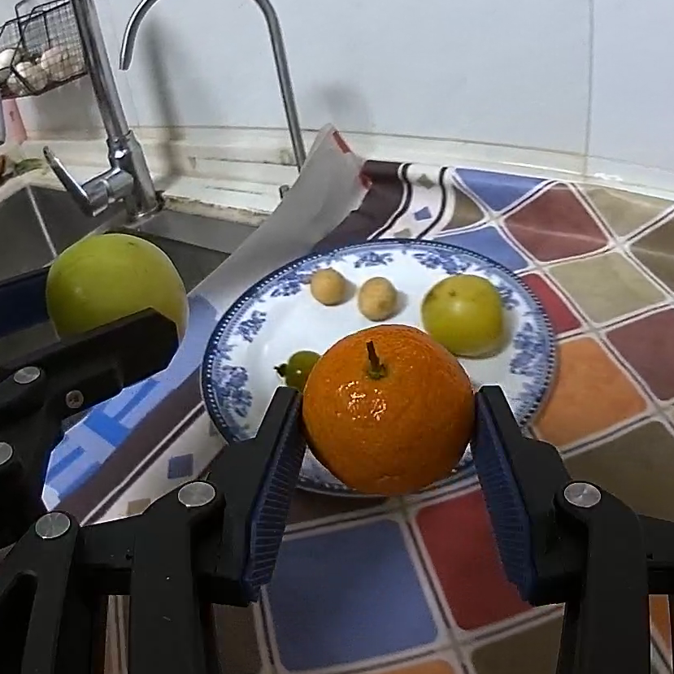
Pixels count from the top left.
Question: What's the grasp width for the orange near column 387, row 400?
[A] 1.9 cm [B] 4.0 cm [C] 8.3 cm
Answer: B

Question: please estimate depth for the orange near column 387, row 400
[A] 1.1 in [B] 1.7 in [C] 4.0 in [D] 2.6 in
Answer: C

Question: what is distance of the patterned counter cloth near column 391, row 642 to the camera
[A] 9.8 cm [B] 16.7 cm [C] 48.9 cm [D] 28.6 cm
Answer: B

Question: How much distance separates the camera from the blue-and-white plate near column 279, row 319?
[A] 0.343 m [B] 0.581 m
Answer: A

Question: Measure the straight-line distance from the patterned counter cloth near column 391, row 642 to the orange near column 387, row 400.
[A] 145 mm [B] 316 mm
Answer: A

